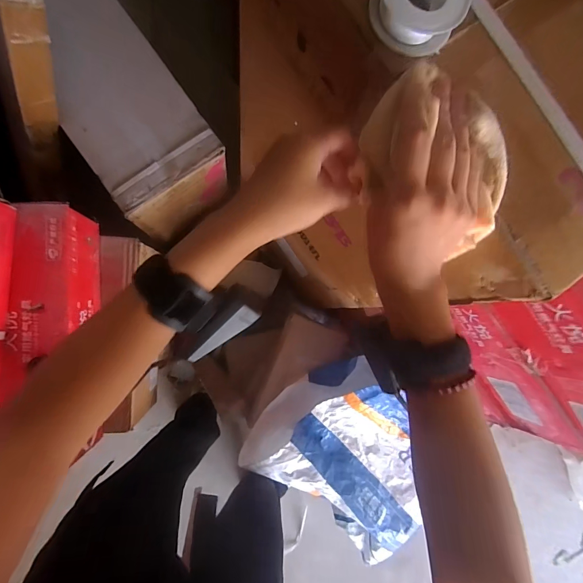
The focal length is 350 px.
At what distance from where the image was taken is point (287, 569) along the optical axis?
134.3 cm

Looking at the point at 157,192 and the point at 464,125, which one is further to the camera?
the point at 157,192

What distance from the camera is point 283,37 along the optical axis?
348mm

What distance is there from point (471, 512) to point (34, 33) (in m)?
0.82

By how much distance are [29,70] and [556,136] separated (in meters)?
0.78

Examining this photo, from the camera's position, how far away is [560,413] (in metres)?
0.51

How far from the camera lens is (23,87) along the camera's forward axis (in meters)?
0.61

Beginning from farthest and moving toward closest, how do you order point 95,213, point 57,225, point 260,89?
point 95,213 → point 57,225 → point 260,89

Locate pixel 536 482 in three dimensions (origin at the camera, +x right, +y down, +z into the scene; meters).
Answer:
(0.923, 0.723, 1.397)

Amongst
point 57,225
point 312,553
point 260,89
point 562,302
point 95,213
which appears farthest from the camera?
point 312,553

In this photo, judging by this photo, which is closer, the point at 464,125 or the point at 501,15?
the point at 464,125

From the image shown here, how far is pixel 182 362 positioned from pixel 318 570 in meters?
0.96

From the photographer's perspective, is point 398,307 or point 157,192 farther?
point 157,192

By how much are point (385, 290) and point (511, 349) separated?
13.08 inches

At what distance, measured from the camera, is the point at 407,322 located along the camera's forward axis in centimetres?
27.9

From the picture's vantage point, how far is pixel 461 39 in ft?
0.90

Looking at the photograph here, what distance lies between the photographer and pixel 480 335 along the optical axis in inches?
21.73

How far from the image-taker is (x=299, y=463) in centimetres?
78.5

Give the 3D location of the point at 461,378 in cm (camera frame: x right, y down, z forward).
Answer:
(12.2, 6.3, 26.2)

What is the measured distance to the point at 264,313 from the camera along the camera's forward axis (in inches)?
47.95

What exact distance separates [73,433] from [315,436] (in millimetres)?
680

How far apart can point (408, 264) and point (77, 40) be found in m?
0.88

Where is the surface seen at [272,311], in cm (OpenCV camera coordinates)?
(-7.1, 7.2, 122.2)
